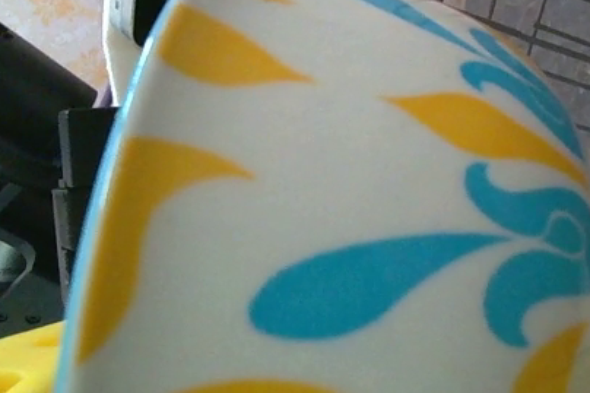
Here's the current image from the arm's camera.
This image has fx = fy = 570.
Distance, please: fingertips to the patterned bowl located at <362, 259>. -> About 49 mm straight-line.
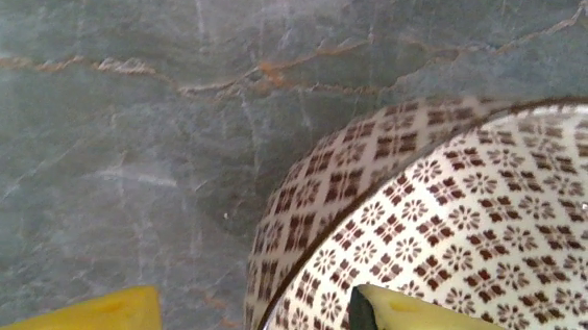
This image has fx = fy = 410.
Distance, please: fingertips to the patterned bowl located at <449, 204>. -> About 78 mm straight-line.
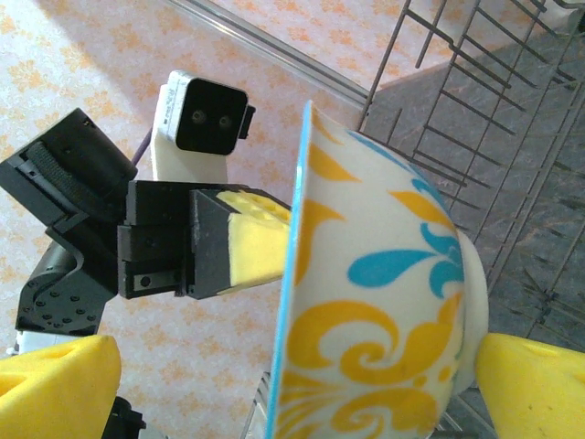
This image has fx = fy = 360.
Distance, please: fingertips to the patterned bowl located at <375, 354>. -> About 26 mm straight-line.
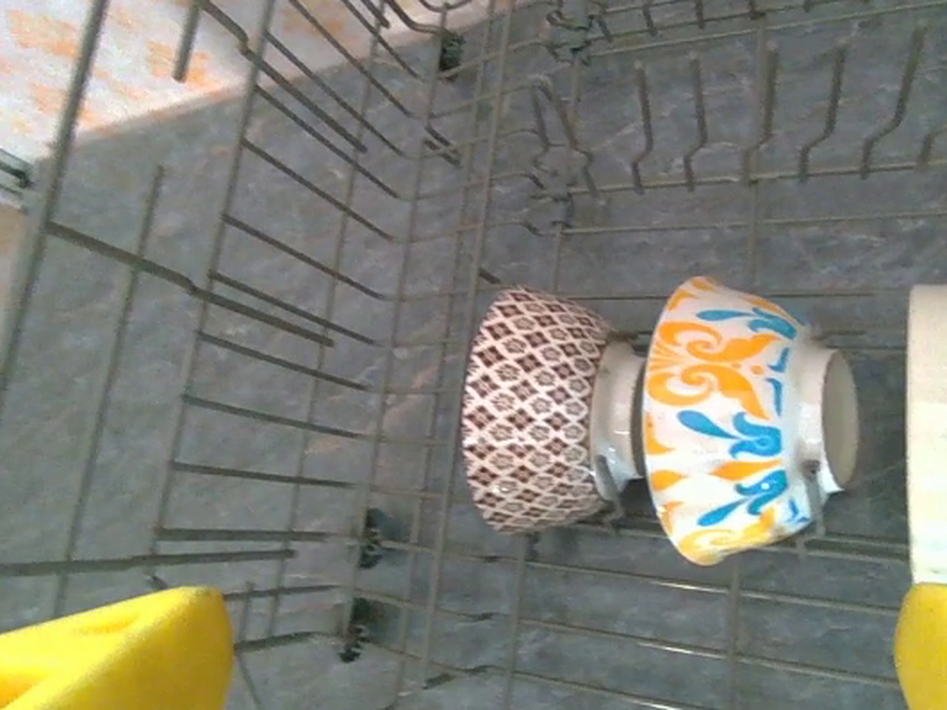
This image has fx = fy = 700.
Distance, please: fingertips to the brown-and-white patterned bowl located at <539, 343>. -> About 201 mm straight-line.
